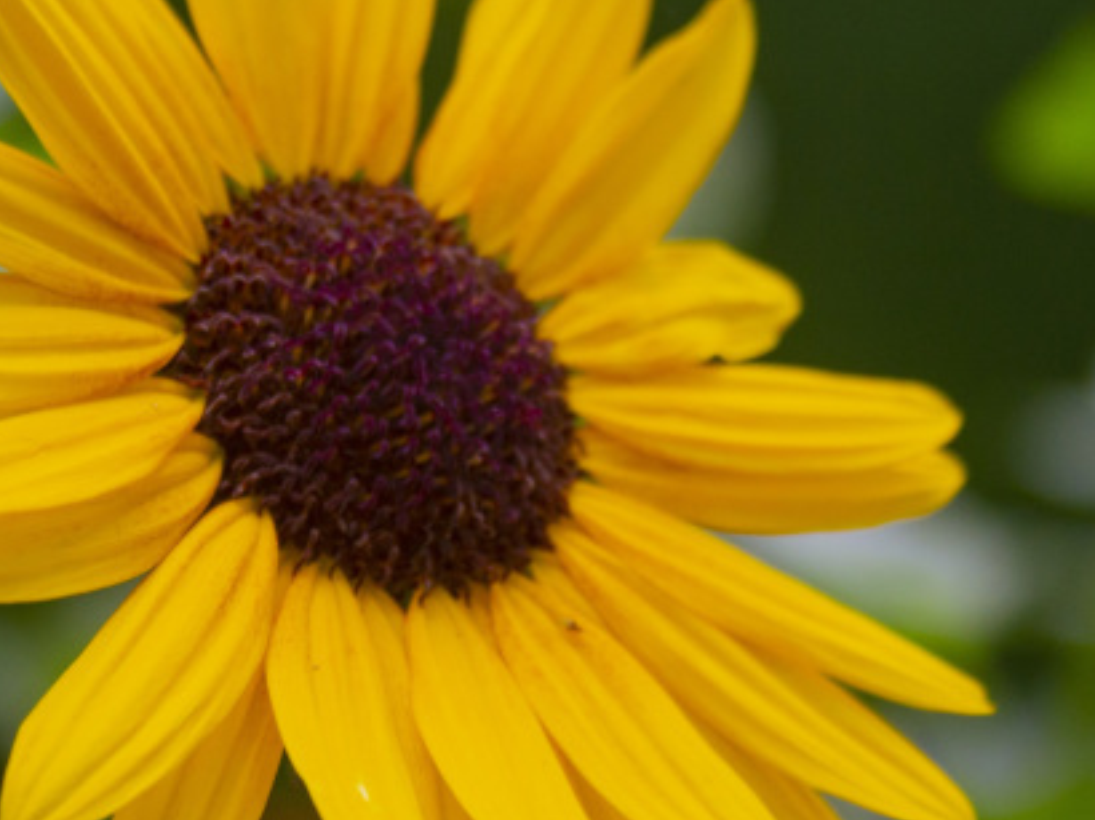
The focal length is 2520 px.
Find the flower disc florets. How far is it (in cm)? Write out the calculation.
Position in the image: (380, 385)
Edge pixels: (239, 204), (516, 570)
Apparent size = √((516 − 239)² + (570 − 204)²) = 459 px
Actual size ≈ 2.6 cm
Distance from the camera = focal length × actual size ÷ apparent size = 2520 × 2.6 ÷ 459 = 14.3 cm
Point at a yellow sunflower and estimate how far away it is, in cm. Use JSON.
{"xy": [369, 415], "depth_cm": 14.2}
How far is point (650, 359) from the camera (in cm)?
15.0
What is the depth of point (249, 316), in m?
0.141
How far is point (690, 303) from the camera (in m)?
0.151
